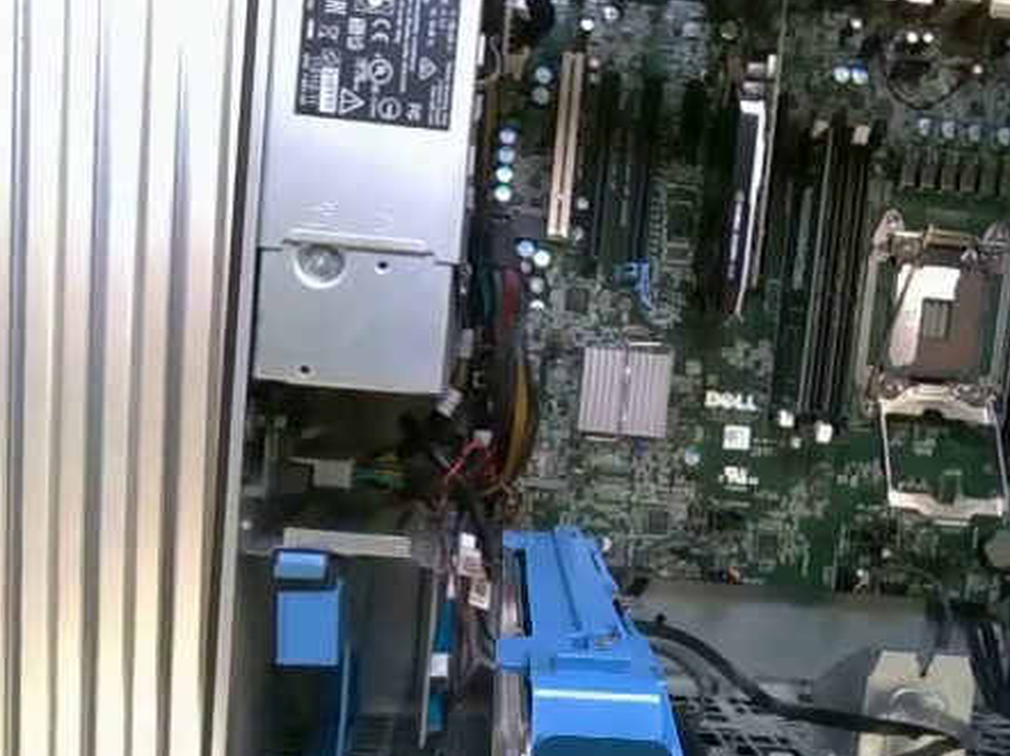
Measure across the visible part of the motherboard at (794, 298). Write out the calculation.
True span: about 28.9 cm
Opposite edges: (776, 585), (814, 1)
Span in pixels = sqrt((814 - 776)^2 + (585 - 1)^2) = 585 px
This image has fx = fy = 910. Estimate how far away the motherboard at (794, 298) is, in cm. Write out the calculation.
Distance from the camera = focal length * true span / span in pixels = 910 * 28.9 / 585 = 45.0 cm
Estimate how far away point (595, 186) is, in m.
0.433
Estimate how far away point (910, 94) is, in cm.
44.2
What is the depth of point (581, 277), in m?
0.445
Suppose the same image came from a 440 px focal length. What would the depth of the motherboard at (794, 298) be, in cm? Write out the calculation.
Distance from the camera = focal length * true span / span in pixels = 440 * 28.9 / 585 = 21.7 cm
